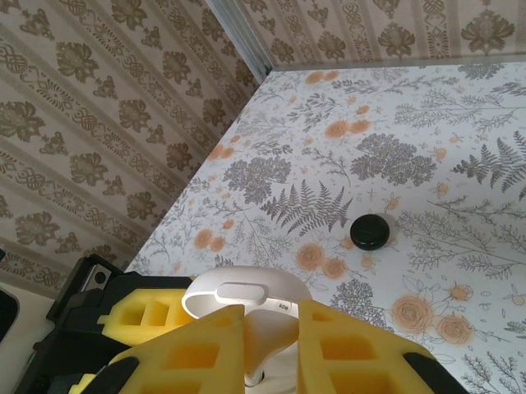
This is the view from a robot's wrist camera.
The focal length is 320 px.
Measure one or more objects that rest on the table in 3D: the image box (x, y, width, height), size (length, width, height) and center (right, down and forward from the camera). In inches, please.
dark green round object: [350, 214, 40, 37], [1.8, 1.7, 0.8], [5.4, 1.9, 16.1] in

